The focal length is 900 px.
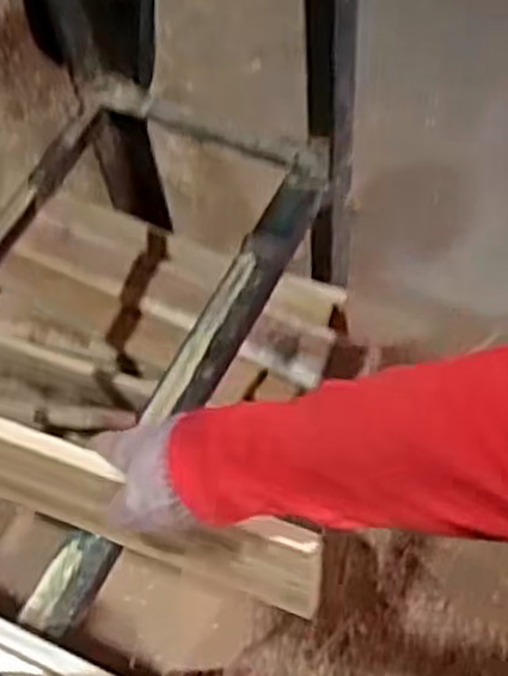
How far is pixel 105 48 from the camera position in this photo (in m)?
1.001

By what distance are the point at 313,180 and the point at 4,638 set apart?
0.538 meters

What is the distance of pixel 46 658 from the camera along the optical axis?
604mm

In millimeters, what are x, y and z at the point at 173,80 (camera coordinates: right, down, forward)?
(-154, -492, 1732)

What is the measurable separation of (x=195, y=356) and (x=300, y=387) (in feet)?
0.787

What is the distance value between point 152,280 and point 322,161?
0.972 ft

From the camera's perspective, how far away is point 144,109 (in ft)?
3.334

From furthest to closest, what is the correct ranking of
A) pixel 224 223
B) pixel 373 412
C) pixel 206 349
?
pixel 224 223 > pixel 206 349 > pixel 373 412

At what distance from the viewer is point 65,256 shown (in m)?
1.143

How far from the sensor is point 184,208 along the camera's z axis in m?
1.590

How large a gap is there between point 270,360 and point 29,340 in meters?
0.322

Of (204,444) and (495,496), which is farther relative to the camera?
(204,444)

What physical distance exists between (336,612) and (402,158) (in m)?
0.844

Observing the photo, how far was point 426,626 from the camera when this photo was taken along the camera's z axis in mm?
1145

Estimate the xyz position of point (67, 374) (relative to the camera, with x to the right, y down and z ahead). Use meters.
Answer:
(-0.236, 0.046, 1.127)

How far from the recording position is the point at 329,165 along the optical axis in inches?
36.25

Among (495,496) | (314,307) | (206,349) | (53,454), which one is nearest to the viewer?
(495,496)

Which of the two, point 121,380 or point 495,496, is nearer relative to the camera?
point 495,496

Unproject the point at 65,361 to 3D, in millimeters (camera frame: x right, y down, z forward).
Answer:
(-239, 30, 1126)

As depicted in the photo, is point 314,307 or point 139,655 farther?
point 314,307

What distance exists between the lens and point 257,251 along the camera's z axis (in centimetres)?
88.6

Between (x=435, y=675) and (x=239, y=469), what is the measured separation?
768mm

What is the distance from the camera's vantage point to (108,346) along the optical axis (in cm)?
111.8
